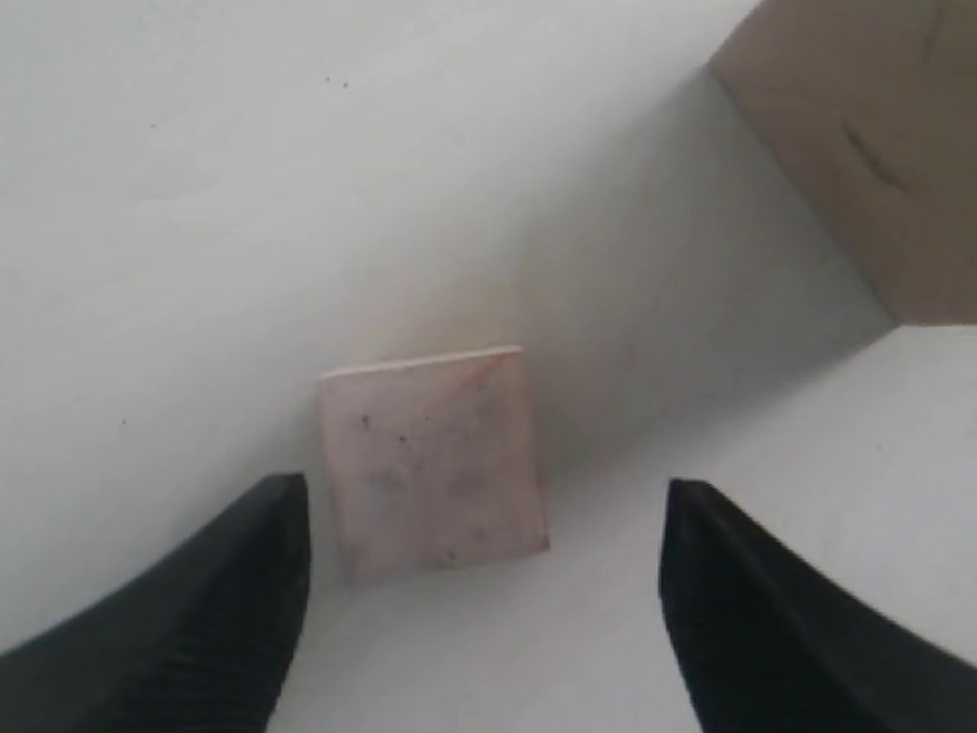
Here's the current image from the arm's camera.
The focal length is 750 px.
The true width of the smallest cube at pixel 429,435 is 38mm.
